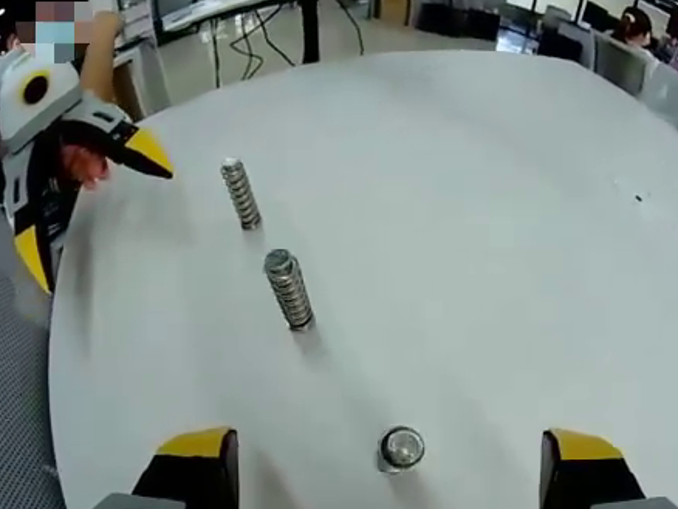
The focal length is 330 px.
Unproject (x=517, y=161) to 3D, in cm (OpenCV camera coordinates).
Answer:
(17.6, -9.9, 28.7)

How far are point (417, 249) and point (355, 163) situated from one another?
11.3 centimetres

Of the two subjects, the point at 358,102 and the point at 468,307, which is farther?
the point at 358,102

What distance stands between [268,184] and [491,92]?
0.369 m

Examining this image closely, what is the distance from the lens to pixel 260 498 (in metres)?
0.122

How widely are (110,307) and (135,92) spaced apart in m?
2.498

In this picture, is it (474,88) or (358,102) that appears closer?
(358,102)

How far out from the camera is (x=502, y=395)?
145mm

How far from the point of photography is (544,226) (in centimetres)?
22.5

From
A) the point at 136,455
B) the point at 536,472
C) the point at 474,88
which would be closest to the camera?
the point at 536,472

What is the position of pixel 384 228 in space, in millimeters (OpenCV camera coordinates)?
(32, -19, 231)

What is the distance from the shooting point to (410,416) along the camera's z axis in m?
0.144

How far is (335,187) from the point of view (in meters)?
0.264

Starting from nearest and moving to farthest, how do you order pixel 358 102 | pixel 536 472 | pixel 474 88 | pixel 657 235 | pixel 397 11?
pixel 536 472
pixel 657 235
pixel 358 102
pixel 474 88
pixel 397 11

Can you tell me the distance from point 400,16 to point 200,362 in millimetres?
5059

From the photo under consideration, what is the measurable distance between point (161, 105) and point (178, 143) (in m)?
2.476

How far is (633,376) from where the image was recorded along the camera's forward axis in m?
0.135

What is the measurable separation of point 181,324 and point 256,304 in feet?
0.172

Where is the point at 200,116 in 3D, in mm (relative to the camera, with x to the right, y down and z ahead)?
(-197, -196, 404)

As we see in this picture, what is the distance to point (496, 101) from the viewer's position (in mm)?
392

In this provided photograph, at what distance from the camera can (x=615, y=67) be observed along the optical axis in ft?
3.639

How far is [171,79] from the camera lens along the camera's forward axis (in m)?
2.464

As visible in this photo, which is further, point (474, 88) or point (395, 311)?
point (474, 88)
